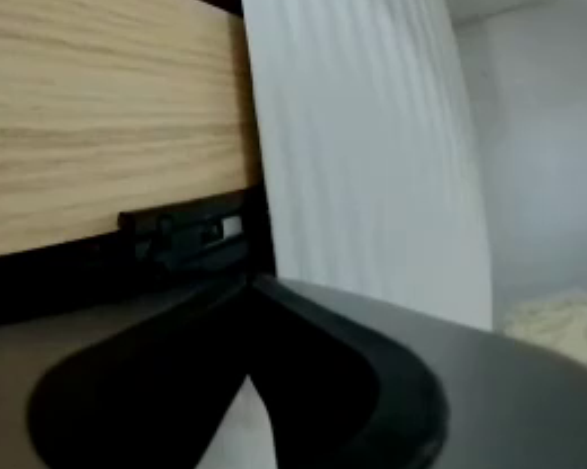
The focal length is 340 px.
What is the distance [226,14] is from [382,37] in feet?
0.24

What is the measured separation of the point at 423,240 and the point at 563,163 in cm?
45.0

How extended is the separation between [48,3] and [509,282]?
24.86 inches

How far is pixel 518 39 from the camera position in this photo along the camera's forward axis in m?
0.41

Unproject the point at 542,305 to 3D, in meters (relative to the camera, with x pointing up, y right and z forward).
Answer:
(-0.067, 0.194, 0.254)

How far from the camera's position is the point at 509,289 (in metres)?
0.53

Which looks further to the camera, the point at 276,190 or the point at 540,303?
the point at 540,303

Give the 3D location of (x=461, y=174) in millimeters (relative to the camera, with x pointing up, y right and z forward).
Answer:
(29, 95, 183)

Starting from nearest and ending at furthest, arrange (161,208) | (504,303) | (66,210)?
(66,210)
(161,208)
(504,303)

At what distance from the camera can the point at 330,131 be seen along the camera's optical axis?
130 mm

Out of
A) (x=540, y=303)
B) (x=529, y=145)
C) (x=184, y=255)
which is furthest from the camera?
(x=529, y=145)

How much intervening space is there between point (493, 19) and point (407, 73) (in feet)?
1.44

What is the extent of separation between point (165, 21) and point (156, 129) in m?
0.04

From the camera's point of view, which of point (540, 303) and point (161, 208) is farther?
point (540, 303)

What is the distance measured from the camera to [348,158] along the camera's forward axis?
135 mm

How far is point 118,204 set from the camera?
0.09 meters

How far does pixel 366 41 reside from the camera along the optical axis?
5.24 inches

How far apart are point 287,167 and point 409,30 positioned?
101mm

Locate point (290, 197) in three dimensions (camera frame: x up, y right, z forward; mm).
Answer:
(14, -1, 129)

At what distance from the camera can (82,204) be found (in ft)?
0.27

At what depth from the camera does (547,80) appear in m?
0.42

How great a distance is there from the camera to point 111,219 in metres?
0.09
